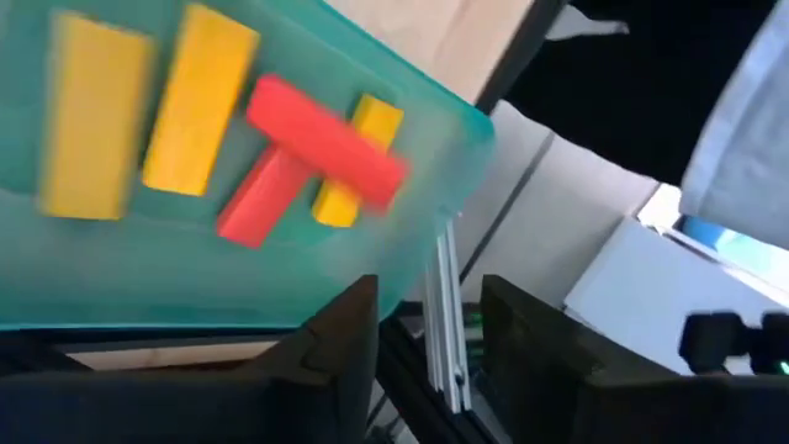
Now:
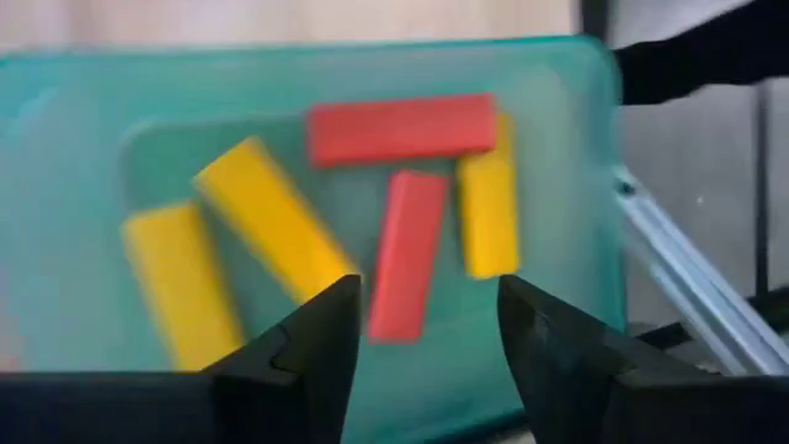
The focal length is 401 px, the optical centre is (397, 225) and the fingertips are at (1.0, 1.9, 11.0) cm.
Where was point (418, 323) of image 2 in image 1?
[260, 238]
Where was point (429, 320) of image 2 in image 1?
[266, 236]
